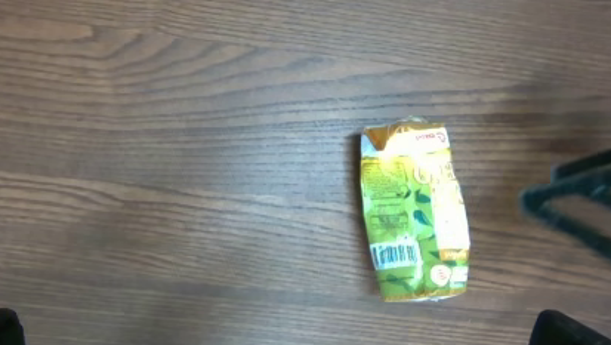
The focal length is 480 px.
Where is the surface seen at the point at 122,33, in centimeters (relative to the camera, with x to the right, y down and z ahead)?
(-14.7, -11.1, 37.3)

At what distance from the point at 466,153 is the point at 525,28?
12.5 cm

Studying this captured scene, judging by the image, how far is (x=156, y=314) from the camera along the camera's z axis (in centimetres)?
36.1

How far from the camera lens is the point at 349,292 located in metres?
0.388

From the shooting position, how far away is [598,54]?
0.443m

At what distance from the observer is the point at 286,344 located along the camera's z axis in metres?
0.377

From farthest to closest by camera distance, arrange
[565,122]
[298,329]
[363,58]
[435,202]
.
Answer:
[565,122] → [363,58] → [298,329] → [435,202]

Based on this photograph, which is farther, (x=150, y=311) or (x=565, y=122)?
(x=565, y=122)

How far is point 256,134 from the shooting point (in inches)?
15.16

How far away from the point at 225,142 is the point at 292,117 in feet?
0.189

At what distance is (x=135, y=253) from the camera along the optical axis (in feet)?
1.187

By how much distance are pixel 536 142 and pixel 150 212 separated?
328 millimetres

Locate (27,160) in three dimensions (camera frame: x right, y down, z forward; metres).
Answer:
(-0.214, -0.009, 0.353)

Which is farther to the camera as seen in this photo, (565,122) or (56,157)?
(565,122)

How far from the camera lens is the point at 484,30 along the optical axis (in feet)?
1.398

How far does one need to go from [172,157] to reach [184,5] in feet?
0.410

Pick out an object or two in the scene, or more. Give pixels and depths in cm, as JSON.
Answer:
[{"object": "packet", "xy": [414, 212], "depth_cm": 35.1}]

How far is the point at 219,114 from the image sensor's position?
38.1 centimetres
